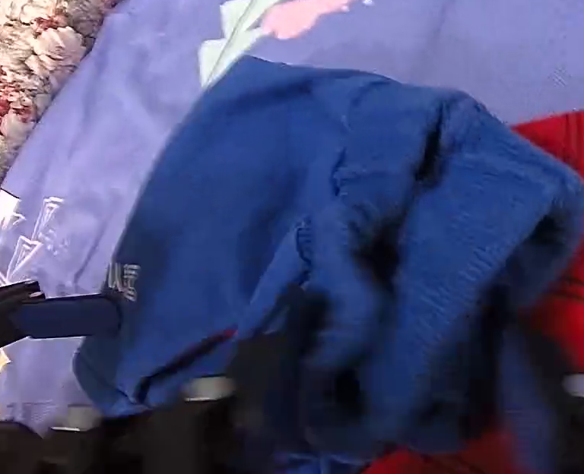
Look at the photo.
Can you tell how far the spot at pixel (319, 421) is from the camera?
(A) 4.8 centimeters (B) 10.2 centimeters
(B)
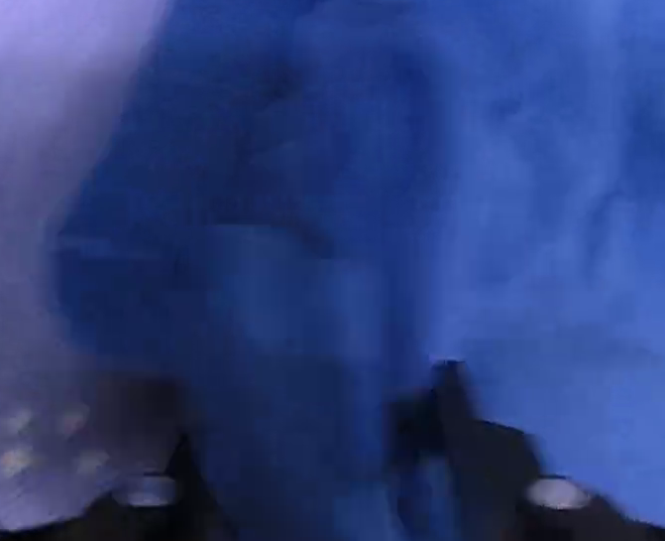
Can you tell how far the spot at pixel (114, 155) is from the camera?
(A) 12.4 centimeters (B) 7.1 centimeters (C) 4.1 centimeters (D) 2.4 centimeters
(A)
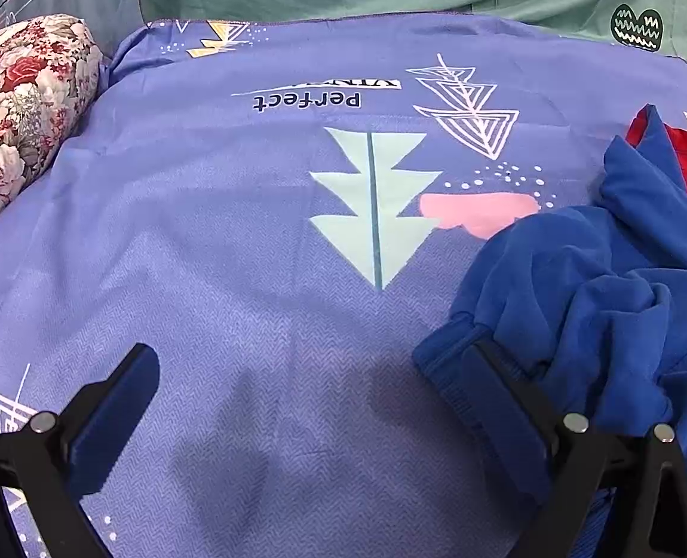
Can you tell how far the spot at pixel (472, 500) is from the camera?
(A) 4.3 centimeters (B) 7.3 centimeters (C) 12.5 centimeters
(C)
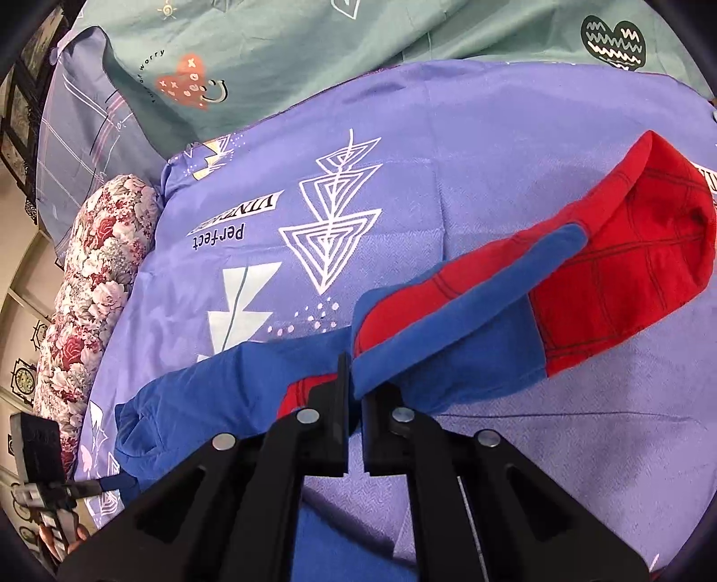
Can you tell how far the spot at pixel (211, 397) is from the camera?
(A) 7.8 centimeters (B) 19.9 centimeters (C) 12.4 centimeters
(B)
